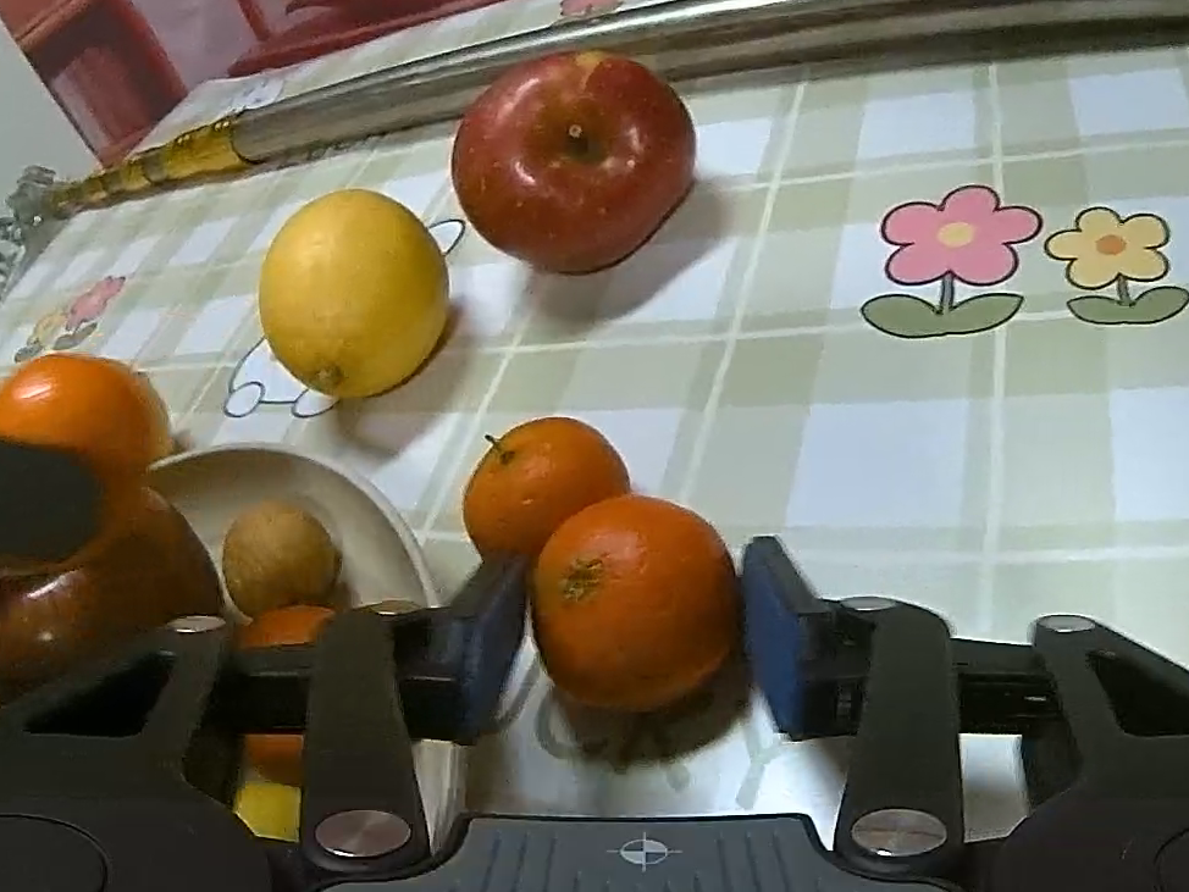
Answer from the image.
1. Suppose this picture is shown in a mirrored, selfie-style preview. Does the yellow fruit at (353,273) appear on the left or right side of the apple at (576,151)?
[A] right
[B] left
A
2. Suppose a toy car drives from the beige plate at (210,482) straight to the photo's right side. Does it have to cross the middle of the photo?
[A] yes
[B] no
A
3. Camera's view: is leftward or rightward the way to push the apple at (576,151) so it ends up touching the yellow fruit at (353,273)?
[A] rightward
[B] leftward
B
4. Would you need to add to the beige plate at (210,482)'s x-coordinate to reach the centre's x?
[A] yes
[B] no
A
